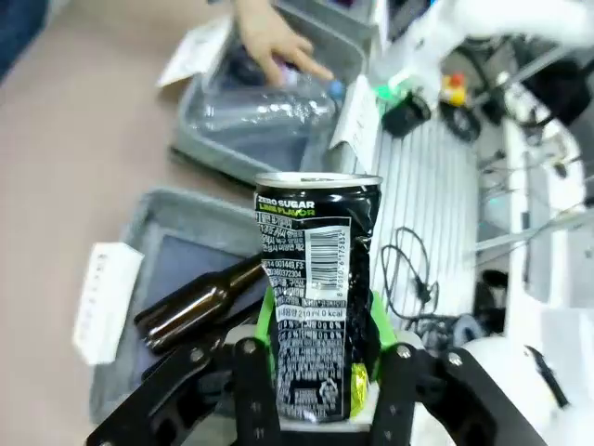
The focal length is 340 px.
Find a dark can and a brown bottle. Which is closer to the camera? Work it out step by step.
Dark can: pixel (316, 217), depth: about 11.6 cm
Brown bottle: pixel (202, 299), depth: about 36.5 cm
Compare the depths: 11.6 < 36.5
Answer: dark can
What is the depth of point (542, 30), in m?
0.484
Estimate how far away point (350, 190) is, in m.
0.115
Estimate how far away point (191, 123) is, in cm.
38.8
